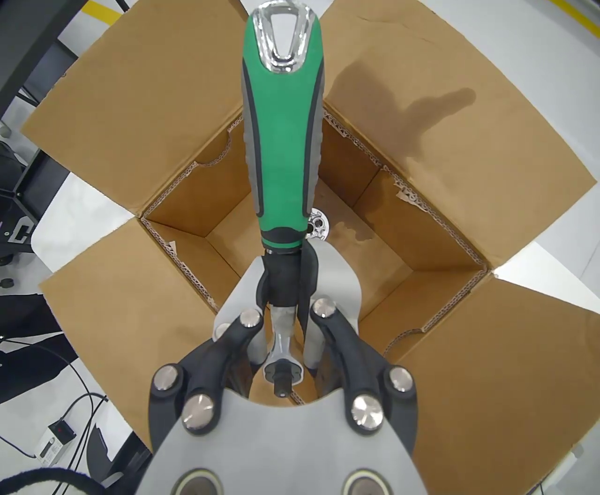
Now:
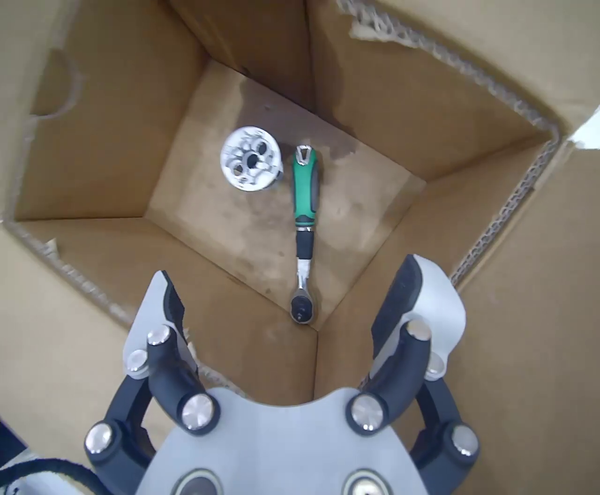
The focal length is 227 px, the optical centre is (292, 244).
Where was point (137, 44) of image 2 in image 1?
hidden
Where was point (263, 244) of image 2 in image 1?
hidden
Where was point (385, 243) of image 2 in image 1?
[379, 306]
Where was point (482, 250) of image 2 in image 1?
[441, 317]
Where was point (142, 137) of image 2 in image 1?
[236, 188]
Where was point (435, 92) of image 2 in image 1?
[430, 231]
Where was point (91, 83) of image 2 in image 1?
[233, 154]
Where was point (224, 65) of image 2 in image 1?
hidden
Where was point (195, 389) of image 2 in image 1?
on the gripper
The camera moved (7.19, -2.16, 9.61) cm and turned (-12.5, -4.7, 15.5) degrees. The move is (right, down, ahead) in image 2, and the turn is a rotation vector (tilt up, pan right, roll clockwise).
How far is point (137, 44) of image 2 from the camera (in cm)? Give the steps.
In image 1: hidden, so can't triangulate
Estimated depth ≈ 18.0 cm
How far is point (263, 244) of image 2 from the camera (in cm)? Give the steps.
In image 1: hidden, so can't triangulate
Estimated depth ≈ 28.5 cm
